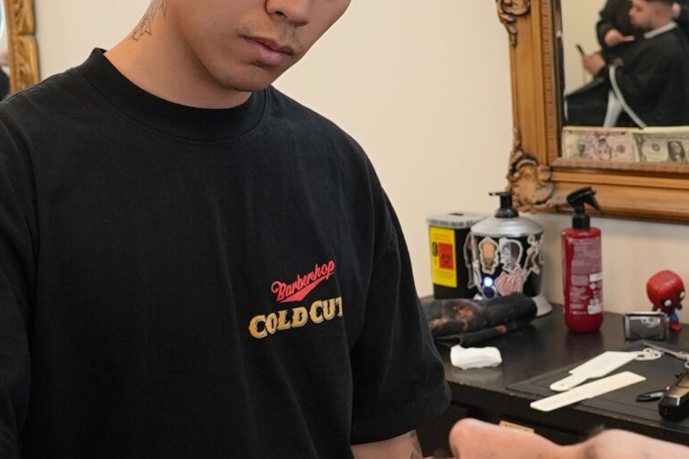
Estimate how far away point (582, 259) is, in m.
2.200
